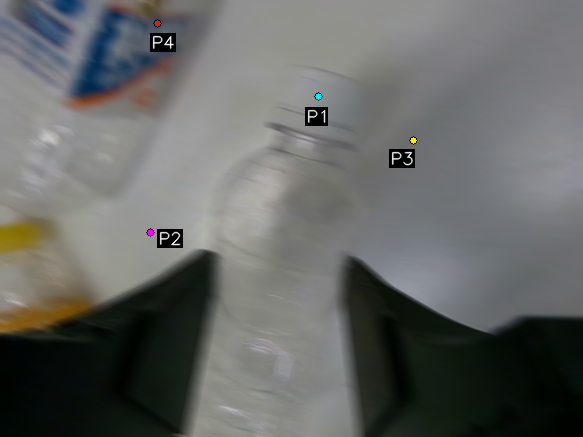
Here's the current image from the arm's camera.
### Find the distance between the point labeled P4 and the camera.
The point labeled P4 sits 17.0 centimetres from the camera.

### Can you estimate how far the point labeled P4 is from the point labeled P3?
The 3D distance between the point labeled P3 and the point labeled P4 comes to 14.6 centimetres.

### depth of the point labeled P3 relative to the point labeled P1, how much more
Measured from the camera, the point labeled P3 sits behind the point labeled P1 by 8.5 centimetres.

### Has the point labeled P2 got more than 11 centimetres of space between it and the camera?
Yes.

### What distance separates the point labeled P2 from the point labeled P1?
Measured in 3D, the distance from the point labeled P2 to the point labeled P1 is 17.1 centimetres.

